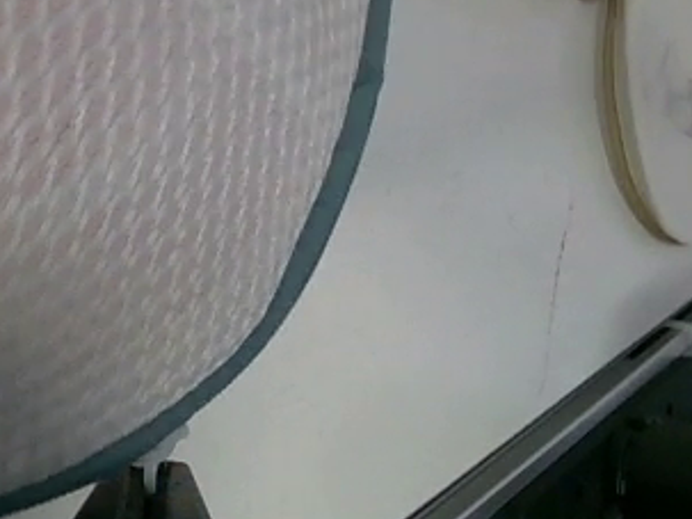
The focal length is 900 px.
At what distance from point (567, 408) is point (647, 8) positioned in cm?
22.0

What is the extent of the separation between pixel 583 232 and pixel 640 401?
0.300 feet

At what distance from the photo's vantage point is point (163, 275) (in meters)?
0.123

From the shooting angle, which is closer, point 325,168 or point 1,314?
point 1,314

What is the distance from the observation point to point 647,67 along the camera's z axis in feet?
1.709

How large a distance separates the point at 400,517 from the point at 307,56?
0.249 m

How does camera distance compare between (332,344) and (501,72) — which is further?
(501,72)

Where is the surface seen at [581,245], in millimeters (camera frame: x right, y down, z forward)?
(115, -5, 473)

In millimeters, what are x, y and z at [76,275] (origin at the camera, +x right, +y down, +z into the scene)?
(-35, 2, 113)

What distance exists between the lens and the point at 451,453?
1.240 ft

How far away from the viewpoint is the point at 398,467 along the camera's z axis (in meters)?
0.352

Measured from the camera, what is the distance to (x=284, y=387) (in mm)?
312

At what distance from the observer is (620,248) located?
50.1cm

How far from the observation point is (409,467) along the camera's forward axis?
35.7 centimetres

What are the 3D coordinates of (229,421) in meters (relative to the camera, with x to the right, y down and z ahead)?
(-0.038, 0.053, 0.291)

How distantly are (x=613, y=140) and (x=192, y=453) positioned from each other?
1.025 feet

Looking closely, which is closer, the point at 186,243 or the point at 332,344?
the point at 186,243

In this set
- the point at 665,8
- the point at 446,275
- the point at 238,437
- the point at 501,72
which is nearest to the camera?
the point at 238,437

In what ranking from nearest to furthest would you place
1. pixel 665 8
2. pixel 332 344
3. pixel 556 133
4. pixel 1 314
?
pixel 1 314
pixel 332 344
pixel 556 133
pixel 665 8

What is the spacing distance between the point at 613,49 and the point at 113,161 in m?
0.427

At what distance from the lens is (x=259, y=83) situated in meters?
0.133

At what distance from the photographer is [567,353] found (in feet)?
1.487

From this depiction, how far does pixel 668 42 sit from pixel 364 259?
277mm
